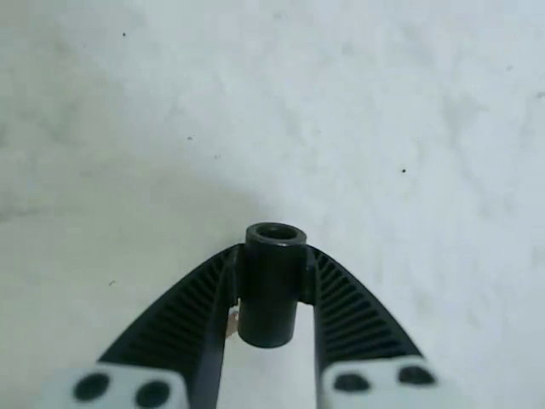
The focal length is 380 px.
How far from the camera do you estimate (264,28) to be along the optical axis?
127mm

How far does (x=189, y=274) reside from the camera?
111 mm

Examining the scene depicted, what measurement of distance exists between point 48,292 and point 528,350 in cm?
18.8

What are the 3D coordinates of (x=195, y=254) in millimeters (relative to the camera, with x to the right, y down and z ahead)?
(-32, 18, 143)

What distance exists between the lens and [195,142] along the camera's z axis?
0.440 feet

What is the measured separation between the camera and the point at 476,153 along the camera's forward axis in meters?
0.136

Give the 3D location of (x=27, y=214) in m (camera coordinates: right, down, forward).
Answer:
(-0.092, 0.003, 0.139)

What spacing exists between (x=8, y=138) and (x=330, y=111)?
0.370 feet

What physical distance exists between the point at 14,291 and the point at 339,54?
0.147 metres

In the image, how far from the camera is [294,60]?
0.423 ft

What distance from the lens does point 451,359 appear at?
152 millimetres

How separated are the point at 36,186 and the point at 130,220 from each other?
0.035 metres

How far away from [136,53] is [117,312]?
9.4 centimetres

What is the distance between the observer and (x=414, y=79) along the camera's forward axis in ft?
0.427

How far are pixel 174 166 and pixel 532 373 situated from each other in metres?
0.163

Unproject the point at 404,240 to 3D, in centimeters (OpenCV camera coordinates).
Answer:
(4.6, 1.3, 14.2)

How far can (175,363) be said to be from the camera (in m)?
0.082

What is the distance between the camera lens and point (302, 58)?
0.129 meters
